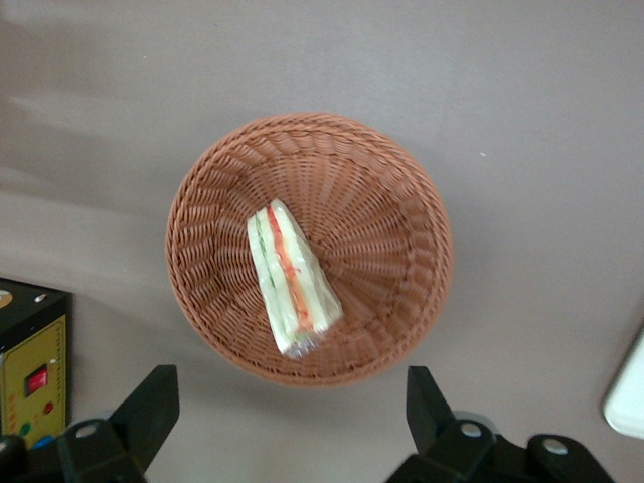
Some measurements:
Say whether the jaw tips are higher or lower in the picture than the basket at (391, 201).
lower
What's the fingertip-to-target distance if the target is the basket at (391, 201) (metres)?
0.291
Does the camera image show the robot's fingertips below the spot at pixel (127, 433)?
no
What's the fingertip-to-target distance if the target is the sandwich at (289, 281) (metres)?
0.203
